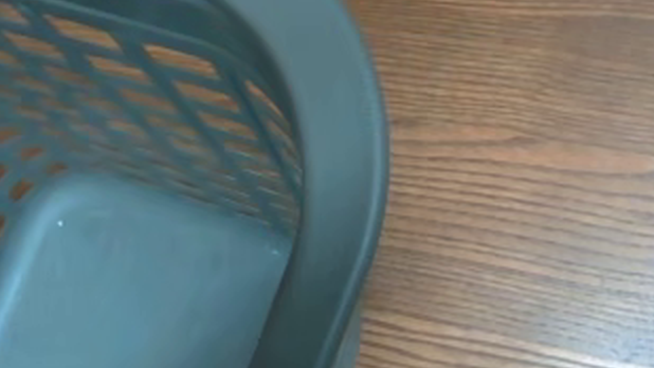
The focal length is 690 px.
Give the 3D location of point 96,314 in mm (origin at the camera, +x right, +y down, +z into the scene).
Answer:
(-146, 83, 438)

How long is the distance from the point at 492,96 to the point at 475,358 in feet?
0.534

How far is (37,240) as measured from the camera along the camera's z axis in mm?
456

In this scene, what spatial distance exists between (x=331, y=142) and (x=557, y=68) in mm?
323

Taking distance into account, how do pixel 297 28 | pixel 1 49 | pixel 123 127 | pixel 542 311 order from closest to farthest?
pixel 297 28 → pixel 1 49 → pixel 123 127 → pixel 542 311

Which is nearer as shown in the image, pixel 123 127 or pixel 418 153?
pixel 123 127

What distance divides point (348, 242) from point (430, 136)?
30.5 cm

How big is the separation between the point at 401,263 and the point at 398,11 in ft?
0.552

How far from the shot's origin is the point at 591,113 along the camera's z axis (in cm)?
41.5

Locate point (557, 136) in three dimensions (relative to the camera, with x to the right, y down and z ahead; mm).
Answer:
(141, -28, 416)

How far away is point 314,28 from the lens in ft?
0.505

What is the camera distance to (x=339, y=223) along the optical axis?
0.459 feet

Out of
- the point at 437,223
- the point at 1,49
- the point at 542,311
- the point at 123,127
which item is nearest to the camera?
the point at 1,49

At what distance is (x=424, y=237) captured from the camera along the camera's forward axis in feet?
1.366

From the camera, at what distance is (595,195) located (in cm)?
40.1

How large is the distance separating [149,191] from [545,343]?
26.0 cm

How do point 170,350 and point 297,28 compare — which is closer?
point 297,28

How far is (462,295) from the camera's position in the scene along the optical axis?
1.318ft

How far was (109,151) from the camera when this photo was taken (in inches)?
14.83

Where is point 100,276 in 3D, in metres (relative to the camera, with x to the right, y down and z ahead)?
(-0.144, 0.060, 0.444)

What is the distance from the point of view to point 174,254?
1.435 feet

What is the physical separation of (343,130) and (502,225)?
0.284 m

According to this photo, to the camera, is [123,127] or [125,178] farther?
[125,178]
